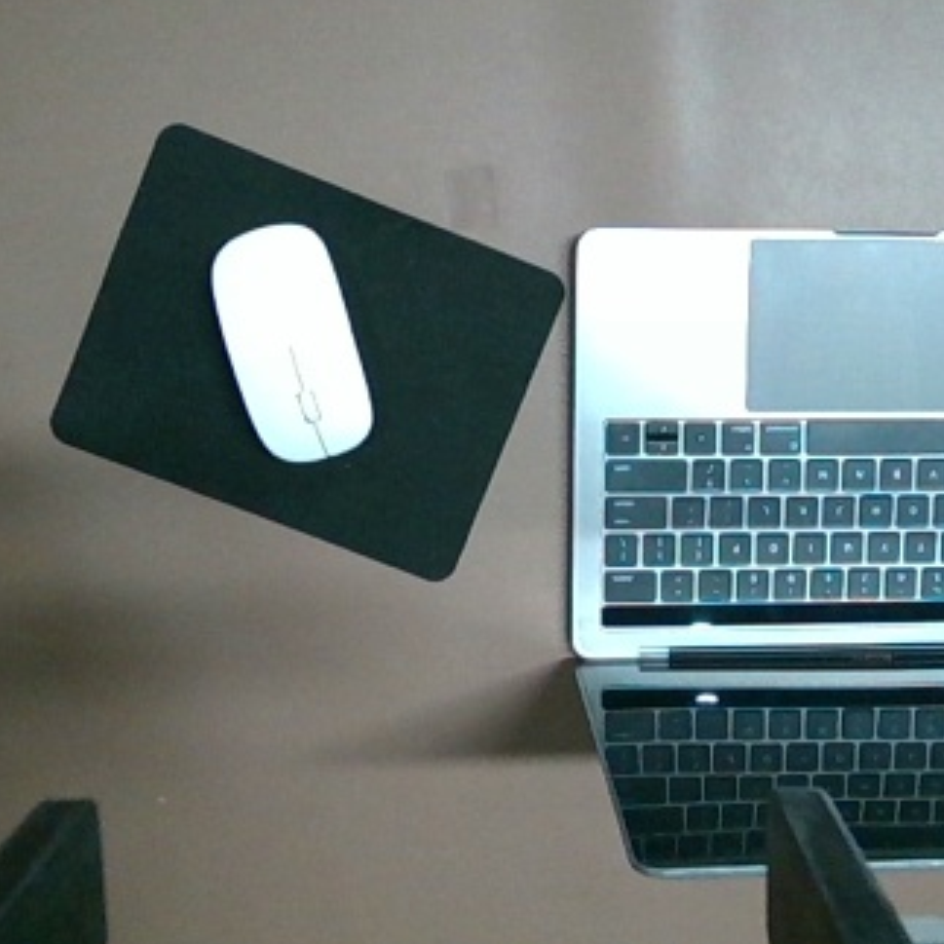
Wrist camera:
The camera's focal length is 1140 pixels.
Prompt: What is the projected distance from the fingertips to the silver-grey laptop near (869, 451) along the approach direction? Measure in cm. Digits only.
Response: 39.7

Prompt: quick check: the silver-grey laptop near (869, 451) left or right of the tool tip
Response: right

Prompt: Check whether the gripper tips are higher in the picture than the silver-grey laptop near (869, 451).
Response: no

